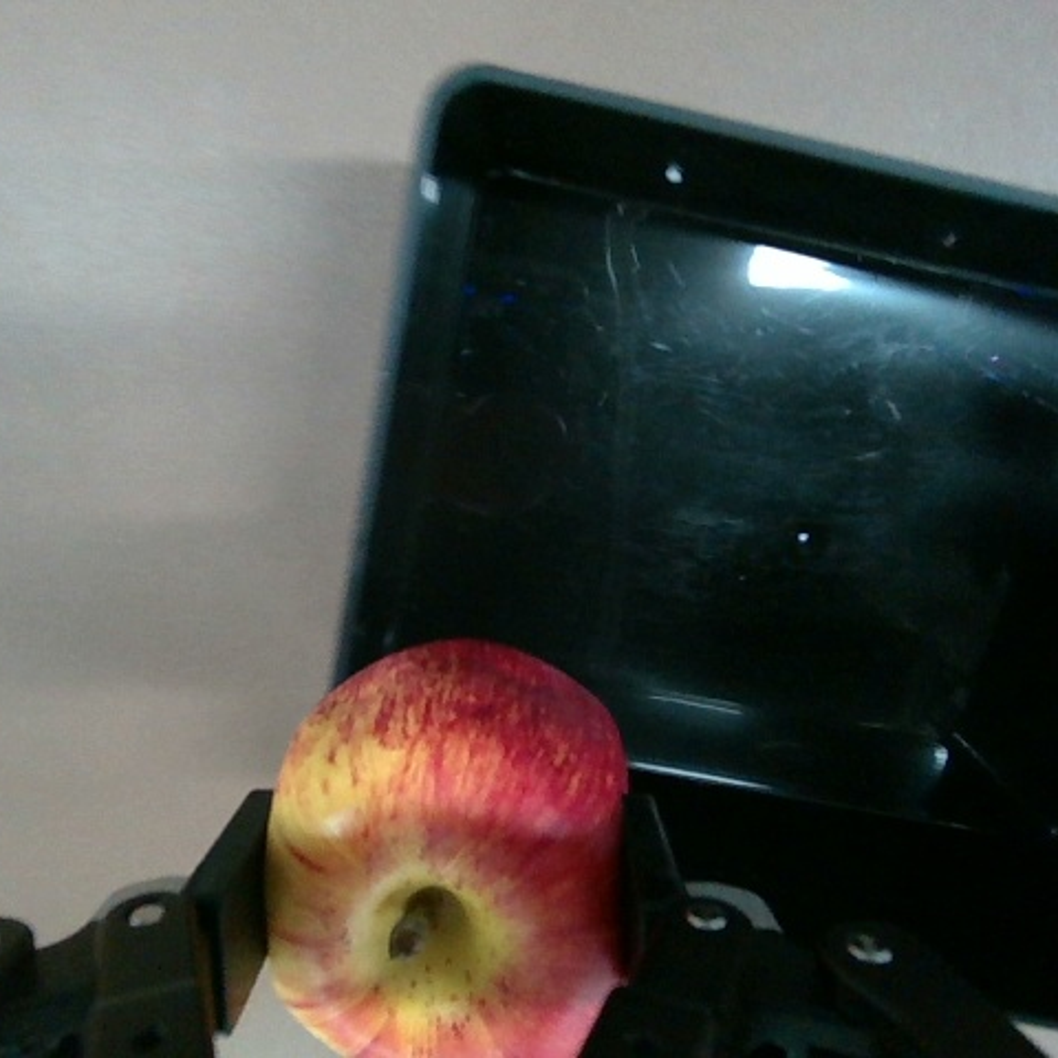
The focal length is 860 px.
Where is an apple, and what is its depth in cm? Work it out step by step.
Position in the image: (444, 838)
Edges: (267, 848), (618, 848)
Size in pixels = 618 - 267 = 351 px
True size ≈ 5.6 cm
Depth = focal length * true size / size in pixels = 860 * 5.6 / 351 = 13.7 cm
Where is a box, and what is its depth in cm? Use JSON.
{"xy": [787, 435], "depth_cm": 32.0}
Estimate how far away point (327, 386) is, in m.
0.320
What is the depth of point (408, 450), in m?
0.307
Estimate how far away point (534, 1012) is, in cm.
13.1
